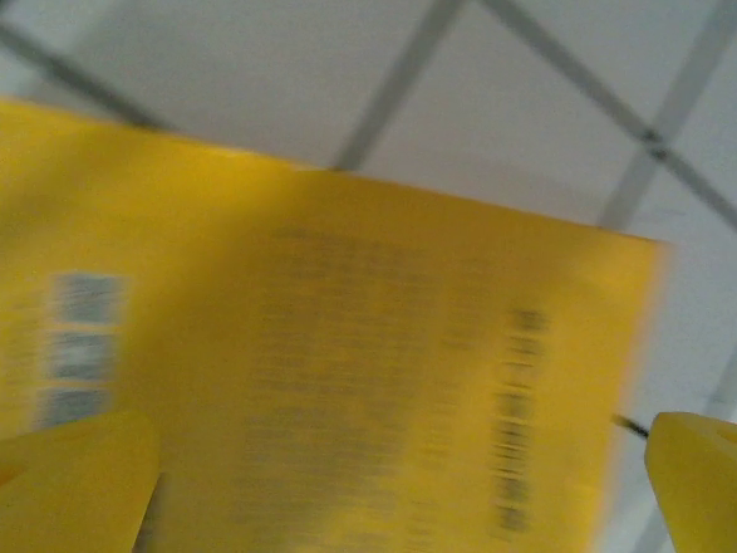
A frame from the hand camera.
When swapping the barcode-like block located at column 84, row 347 and the yellow book located at column 335, row 363, which object travels toward the left of the frame: the yellow book located at column 335, row 363 or the barcode-like block located at column 84, row 347? Answer: The yellow book.
Going to the barcode-like block located at column 84, row 347 and then back again, does the gripper move leftward first, in the camera's view? Answer: Yes.
